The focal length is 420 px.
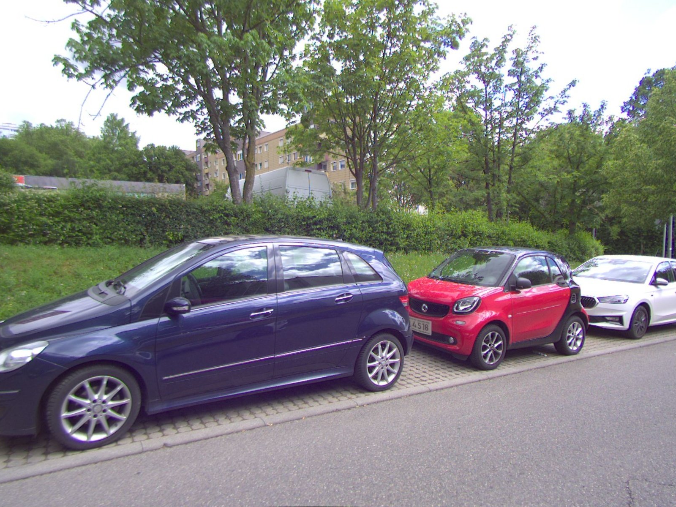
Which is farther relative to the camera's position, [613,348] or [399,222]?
[399,222]

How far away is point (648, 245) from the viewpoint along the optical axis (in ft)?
97.9

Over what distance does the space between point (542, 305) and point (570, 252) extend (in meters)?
18.2

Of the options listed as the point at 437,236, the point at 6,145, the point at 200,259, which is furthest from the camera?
the point at 6,145

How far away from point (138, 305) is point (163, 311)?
0.20 metres

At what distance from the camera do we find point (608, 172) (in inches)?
548

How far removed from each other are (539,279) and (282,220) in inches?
265

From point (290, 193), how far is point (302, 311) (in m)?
8.39

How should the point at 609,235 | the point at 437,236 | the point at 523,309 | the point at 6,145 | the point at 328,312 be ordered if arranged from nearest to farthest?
the point at 328,312 < the point at 523,309 < the point at 437,236 < the point at 609,235 < the point at 6,145

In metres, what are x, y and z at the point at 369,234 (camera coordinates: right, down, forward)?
(0.99, -0.58, 13.29)

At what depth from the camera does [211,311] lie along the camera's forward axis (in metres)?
3.45

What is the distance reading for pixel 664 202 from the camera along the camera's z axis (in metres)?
12.3

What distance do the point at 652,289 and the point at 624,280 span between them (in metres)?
0.59

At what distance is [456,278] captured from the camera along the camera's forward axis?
601 cm

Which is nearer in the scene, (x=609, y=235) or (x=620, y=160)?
(x=620, y=160)

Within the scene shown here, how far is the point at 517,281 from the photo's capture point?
5721 millimetres

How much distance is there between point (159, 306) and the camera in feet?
10.7

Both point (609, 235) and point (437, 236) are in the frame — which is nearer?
point (437, 236)

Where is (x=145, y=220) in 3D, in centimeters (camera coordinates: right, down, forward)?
(-434, -71, 918)

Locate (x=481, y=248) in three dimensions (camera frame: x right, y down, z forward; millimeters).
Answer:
(5872, -210, 17393)

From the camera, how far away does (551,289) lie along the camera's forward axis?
20.3ft

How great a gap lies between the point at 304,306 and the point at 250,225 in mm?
6952

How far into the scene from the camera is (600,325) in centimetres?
862
